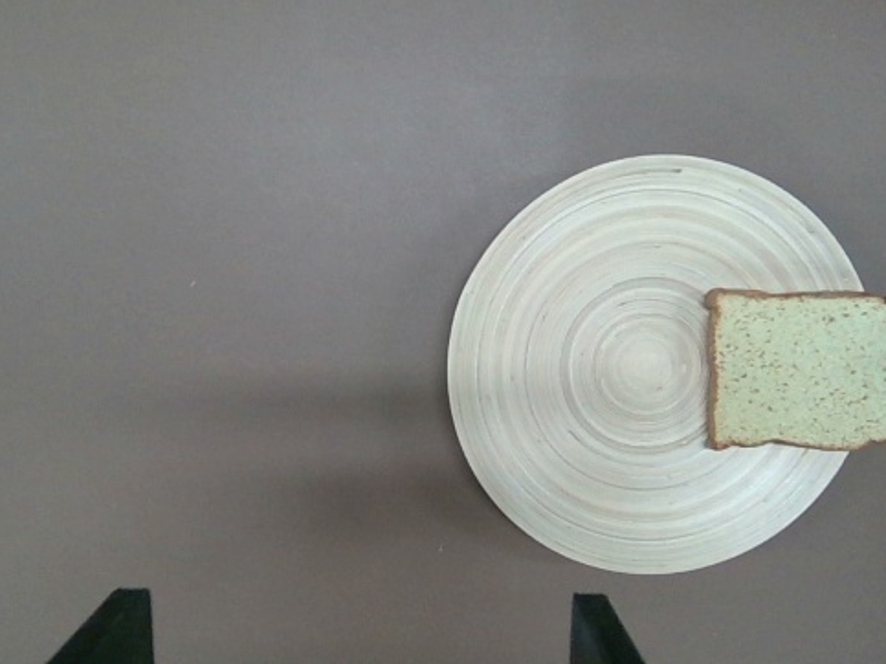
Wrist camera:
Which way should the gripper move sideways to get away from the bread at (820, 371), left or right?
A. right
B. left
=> B. left
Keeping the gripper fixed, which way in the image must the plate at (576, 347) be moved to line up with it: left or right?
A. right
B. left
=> B. left
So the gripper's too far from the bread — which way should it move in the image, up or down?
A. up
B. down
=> A. up
